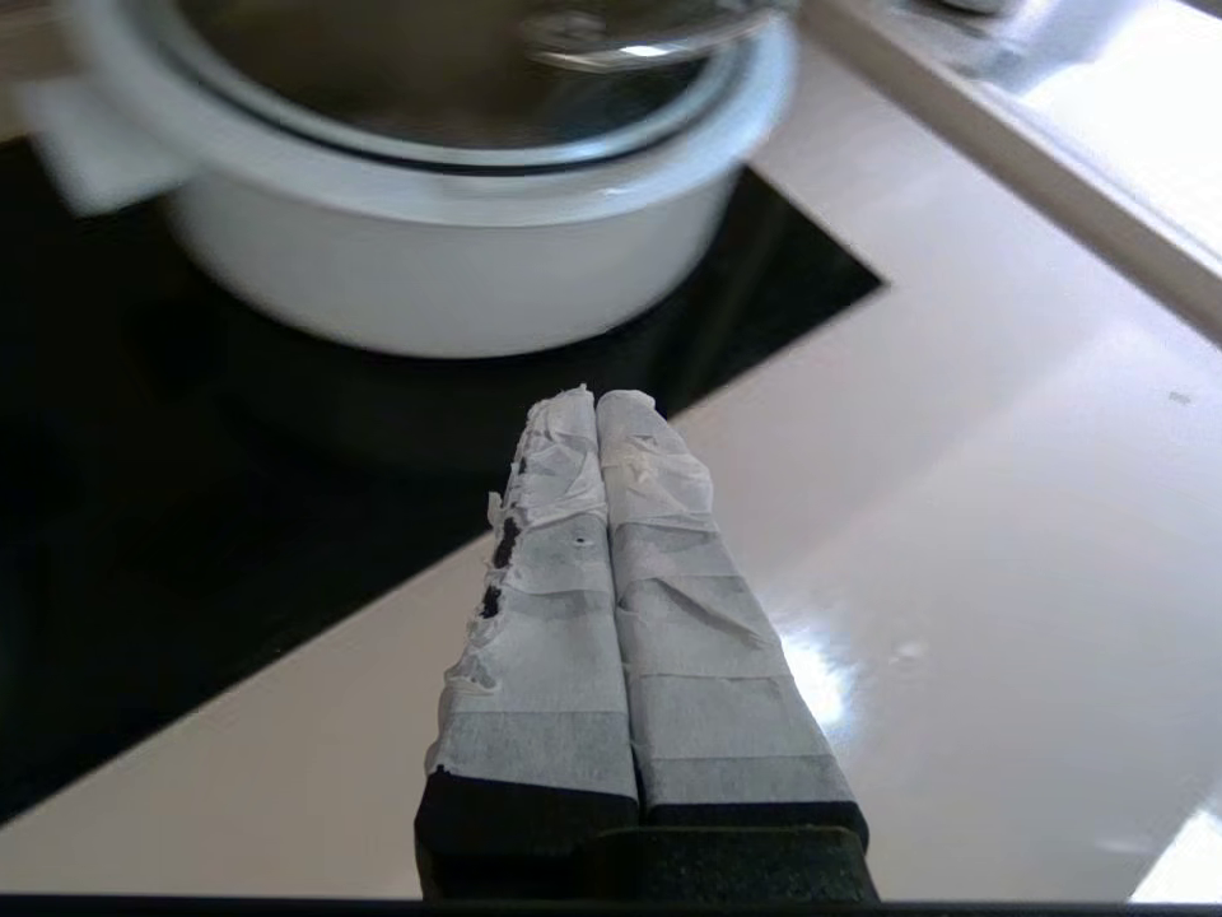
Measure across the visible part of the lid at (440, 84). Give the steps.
True span ≈ 22.2 cm
Edges: (204, 84), (726, 84)
Apparent span = 726 - 204 = 522 px
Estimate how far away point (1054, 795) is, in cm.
34.2
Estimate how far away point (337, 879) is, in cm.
29.8
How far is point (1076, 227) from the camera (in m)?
0.537
